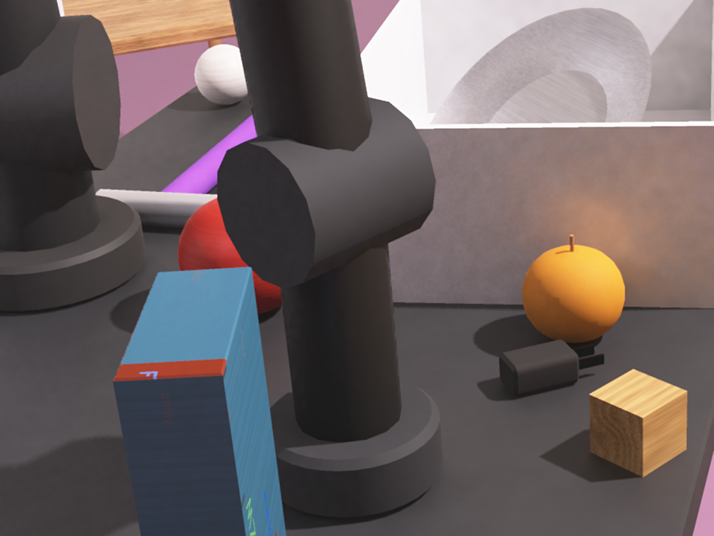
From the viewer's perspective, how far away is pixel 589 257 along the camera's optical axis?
0.814m

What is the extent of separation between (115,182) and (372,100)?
21.01 inches

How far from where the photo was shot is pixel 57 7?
0.915m

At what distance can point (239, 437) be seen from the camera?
51.5cm

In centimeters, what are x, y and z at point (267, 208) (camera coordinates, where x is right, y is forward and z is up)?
(-4.1, 63.4, 2.7)

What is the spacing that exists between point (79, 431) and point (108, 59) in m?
0.296

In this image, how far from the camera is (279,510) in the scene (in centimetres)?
60.9

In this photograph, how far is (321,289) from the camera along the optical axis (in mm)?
654

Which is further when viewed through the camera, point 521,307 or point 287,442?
point 521,307

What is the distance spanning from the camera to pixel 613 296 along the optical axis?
2.656 feet

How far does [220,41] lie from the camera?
2.763m

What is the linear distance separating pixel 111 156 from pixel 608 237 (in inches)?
13.71

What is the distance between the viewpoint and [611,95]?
95.4cm

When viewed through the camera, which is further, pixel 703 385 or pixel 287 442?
pixel 703 385

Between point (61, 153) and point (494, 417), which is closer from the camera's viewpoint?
point (494, 417)

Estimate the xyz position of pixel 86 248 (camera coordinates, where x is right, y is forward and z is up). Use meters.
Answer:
(-0.185, 0.944, 0.013)

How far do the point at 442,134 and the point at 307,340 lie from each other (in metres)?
0.228
